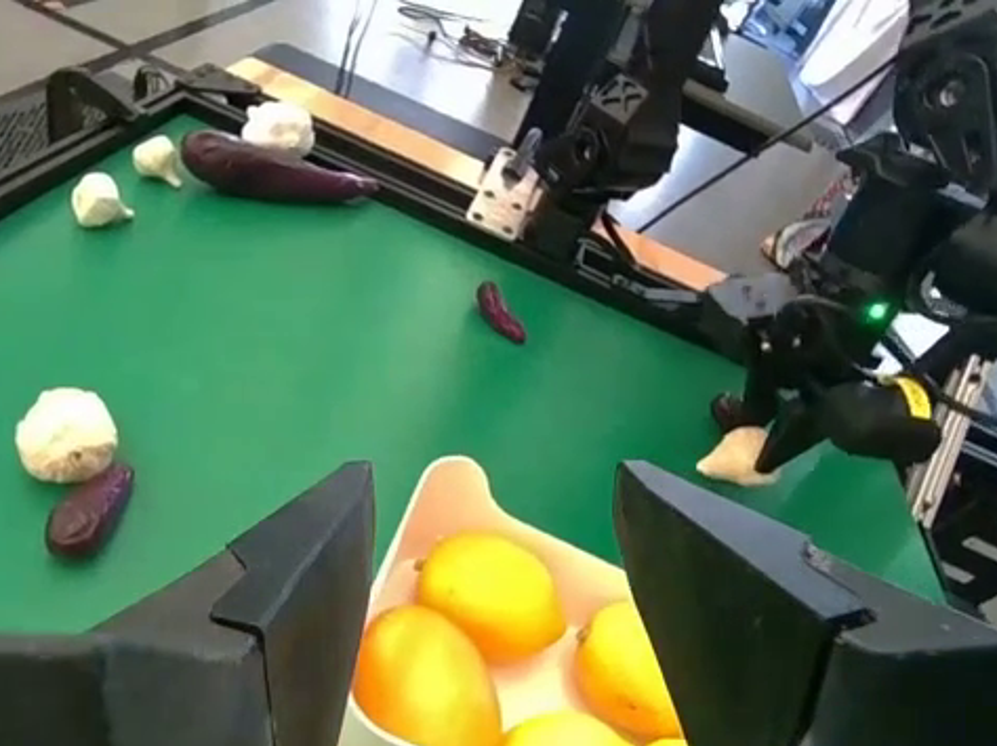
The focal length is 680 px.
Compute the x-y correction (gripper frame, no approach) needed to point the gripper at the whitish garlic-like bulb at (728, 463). Shift 19.7 centimetres right and 16.0 centimetres down.
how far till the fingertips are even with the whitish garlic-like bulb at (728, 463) 33.5 centimetres along the approach axis.
